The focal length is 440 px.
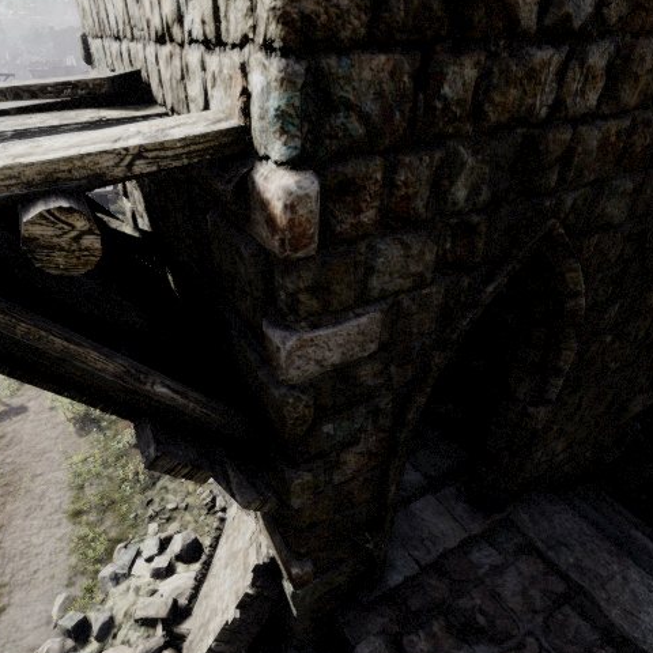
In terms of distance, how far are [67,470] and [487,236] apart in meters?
8.28

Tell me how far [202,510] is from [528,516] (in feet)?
16.3

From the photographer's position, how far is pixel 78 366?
7.34ft

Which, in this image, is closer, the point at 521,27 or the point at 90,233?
the point at 90,233

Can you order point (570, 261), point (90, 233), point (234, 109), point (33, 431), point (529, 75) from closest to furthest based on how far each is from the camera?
point (90, 233), point (234, 109), point (529, 75), point (570, 261), point (33, 431)

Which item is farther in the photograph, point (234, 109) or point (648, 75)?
point (648, 75)

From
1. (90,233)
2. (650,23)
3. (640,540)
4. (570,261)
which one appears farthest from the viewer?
(640,540)

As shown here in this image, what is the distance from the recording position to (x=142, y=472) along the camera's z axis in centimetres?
780

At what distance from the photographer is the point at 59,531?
6.53 meters

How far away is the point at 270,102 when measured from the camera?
1.83 m

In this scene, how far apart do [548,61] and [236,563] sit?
5306 mm

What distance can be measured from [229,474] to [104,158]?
6.66 feet

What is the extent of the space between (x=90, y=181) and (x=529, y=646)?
19.0ft

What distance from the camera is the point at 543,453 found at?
566 cm

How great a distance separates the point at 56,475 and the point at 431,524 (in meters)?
6.63

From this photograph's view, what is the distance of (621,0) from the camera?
97.5 inches

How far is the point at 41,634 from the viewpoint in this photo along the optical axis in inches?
208

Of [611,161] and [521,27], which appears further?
[611,161]

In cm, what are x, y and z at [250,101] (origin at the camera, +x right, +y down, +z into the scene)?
(-35, -101, 198)

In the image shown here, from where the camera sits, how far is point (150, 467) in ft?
7.92

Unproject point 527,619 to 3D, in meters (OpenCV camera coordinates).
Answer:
(2.17, 3.22, 4.86)

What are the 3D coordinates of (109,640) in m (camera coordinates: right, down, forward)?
(-2.78, 4.00, 5.19)

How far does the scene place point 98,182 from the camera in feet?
6.16
